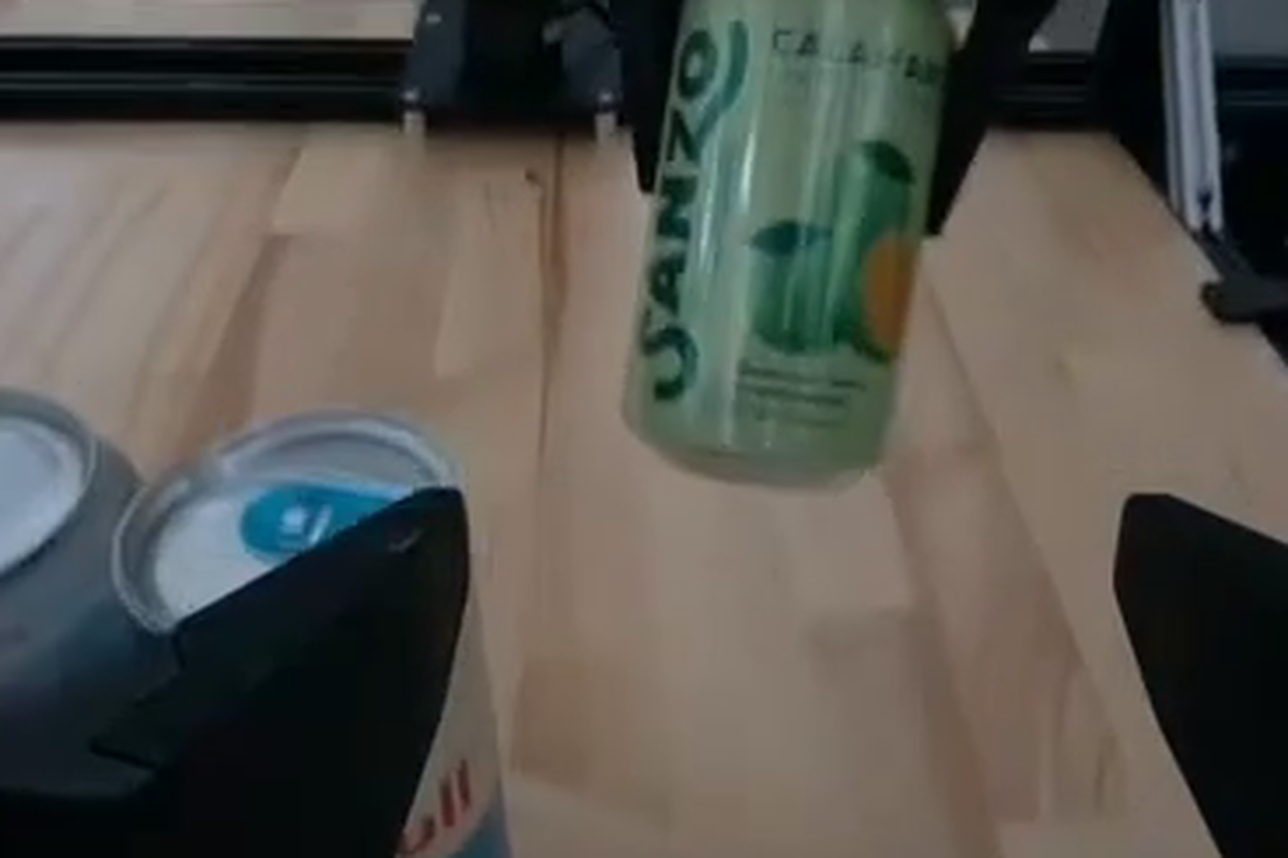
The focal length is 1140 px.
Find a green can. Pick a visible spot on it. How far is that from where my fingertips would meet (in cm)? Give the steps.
Where the fingertips would meet: at (805, 552), depth: about 11.0 cm
Green can: at (782, 414), depth: about 21.9 cm
Ahead = object depth - fingertip depth = 21.9 - 11.0 = 10.9 cm
Right of the fingertips: about 0.6 cm
Down from the fingertips: about -0.7 cm
Total distance = sqrt(ahead^2 + right^2 + down^2) = sqrt(10.9^2 + 0.6^2 + (-0.7)^2) = 10.9 cm
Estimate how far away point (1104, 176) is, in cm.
64.5
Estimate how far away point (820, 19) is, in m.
0.219
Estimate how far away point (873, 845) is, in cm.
32.5
